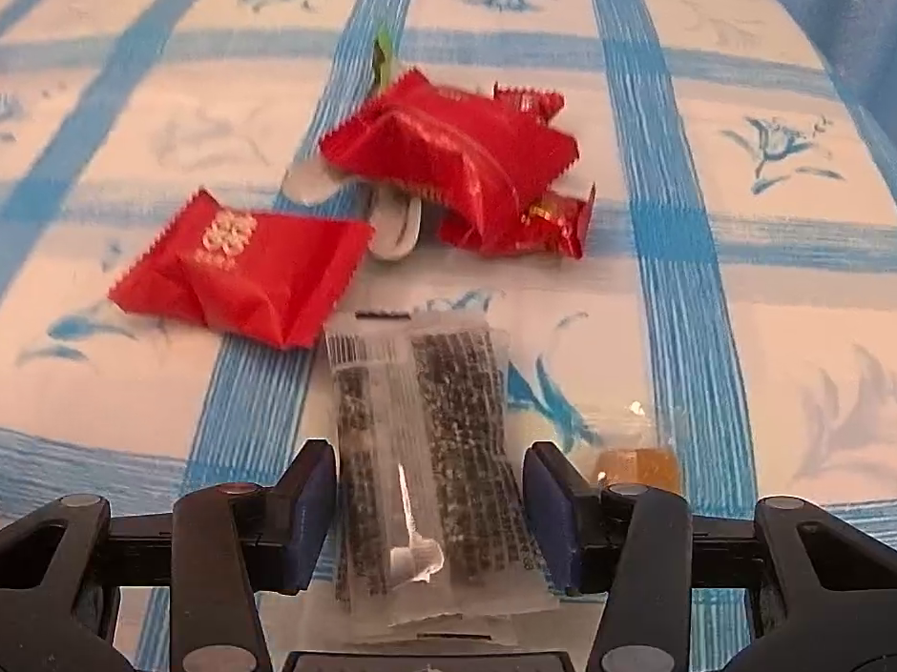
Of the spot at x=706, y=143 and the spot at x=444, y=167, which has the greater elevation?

It's the spot at x=444, y=167.

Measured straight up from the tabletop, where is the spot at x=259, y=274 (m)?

It's 0.023 m up.

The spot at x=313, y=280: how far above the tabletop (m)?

It's 0.018 m up.

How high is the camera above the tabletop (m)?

It's 0.164 m up.

